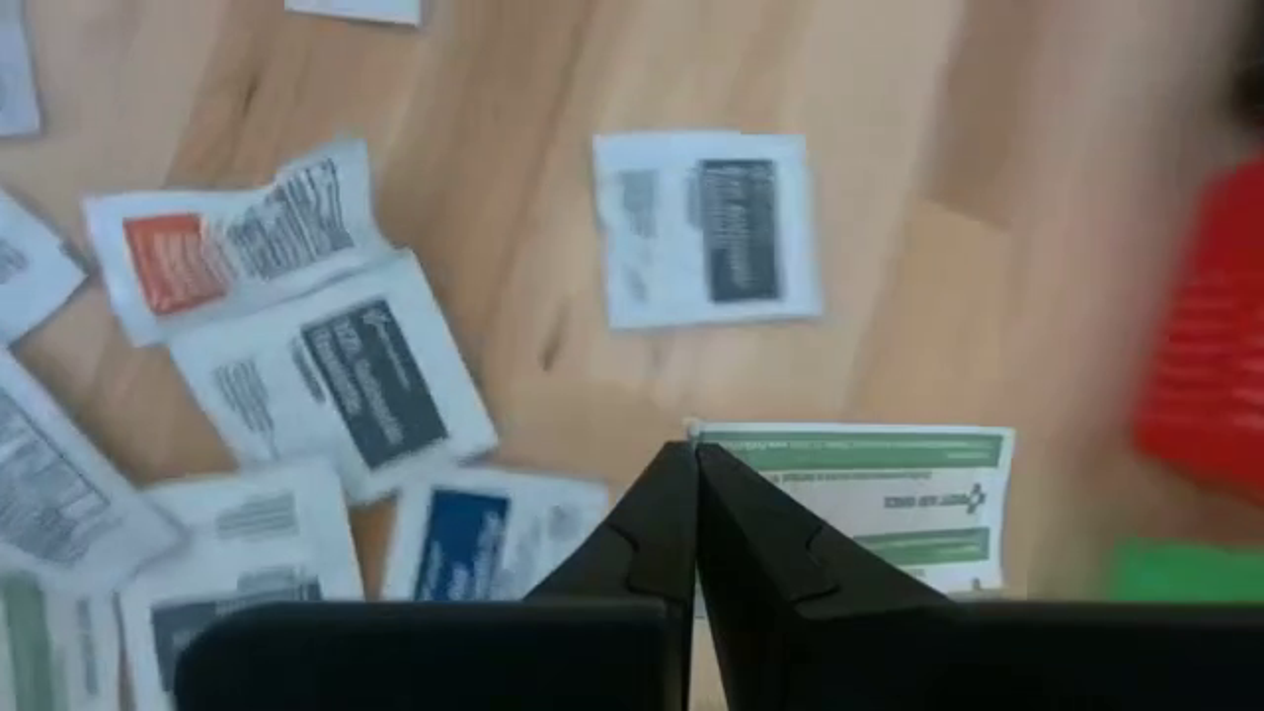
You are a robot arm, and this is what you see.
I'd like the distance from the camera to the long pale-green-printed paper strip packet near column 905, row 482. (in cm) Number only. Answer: 17.8
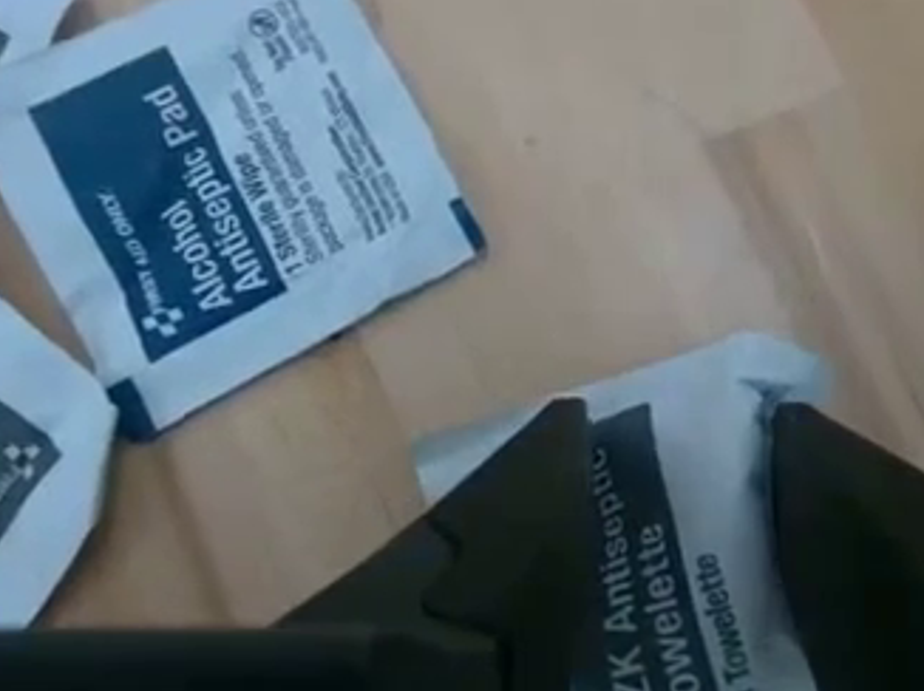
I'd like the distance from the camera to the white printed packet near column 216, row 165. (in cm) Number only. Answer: 11.7
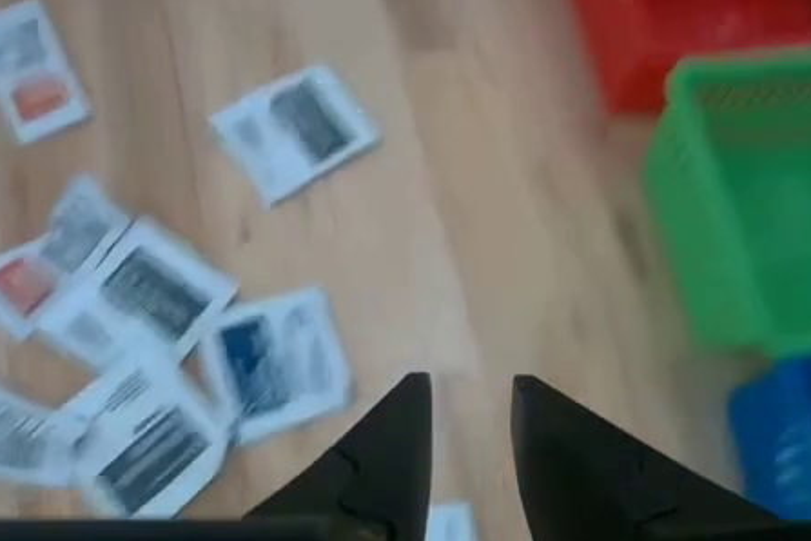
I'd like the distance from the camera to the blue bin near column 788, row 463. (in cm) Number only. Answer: 20.3
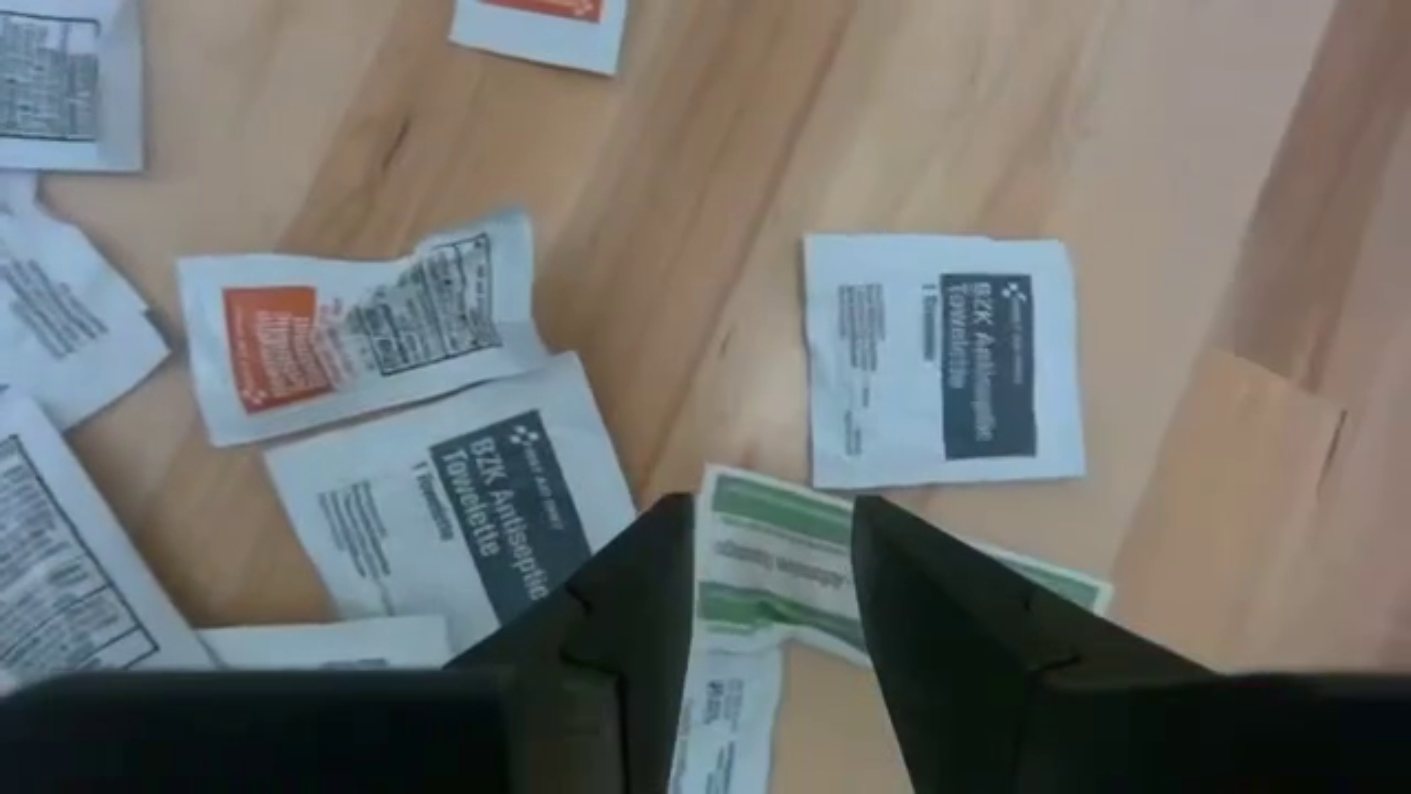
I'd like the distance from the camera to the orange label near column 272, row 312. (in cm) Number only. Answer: 12.4
